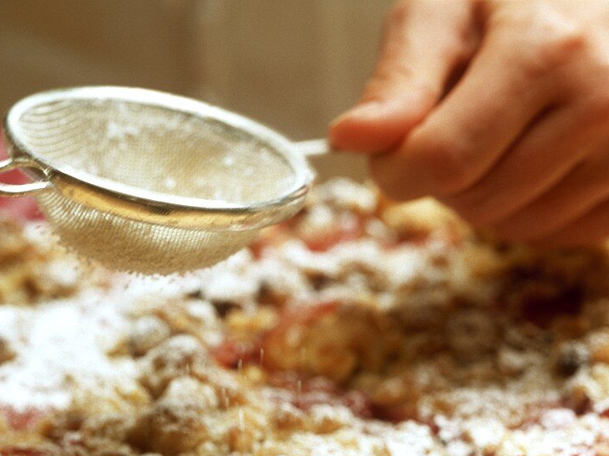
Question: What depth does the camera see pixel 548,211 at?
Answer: roughly 49.8 cm

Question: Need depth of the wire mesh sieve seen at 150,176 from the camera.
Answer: roughly 48.9 cm

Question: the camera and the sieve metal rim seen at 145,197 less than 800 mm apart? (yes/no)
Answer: yes

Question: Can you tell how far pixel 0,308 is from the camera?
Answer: roughly 50.2 cm

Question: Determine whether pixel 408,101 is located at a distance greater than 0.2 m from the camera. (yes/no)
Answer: yes

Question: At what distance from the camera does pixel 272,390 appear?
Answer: roughly 47.4 cm

